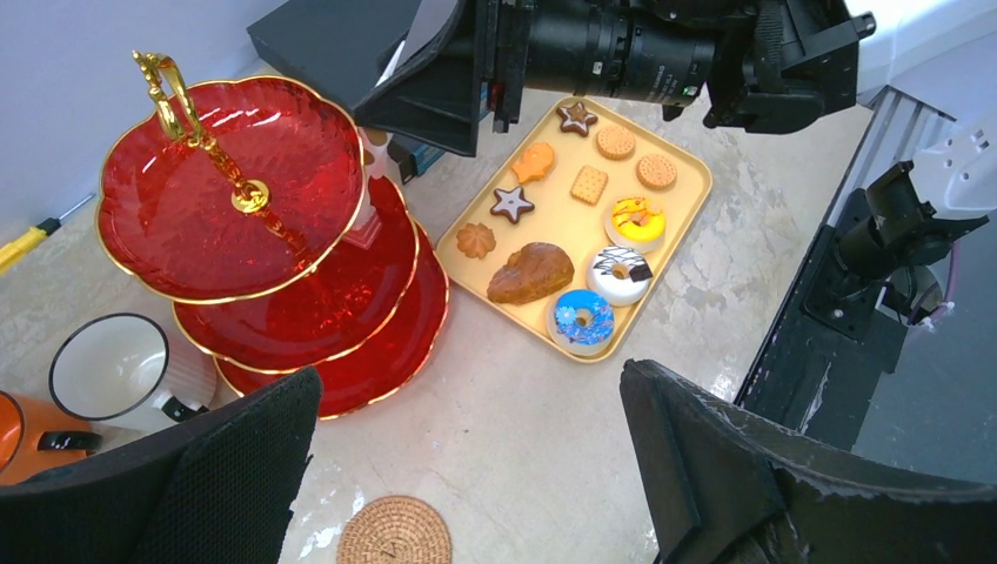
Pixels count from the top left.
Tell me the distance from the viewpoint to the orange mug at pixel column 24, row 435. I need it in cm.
38.6 cm
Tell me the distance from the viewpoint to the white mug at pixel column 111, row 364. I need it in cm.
45.3 cm
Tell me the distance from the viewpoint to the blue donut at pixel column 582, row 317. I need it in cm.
51.8 cm
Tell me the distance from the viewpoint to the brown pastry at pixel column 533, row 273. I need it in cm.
53.5 cm
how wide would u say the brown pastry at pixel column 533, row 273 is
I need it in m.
0.058 m
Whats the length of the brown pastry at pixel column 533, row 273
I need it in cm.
9.7 cm
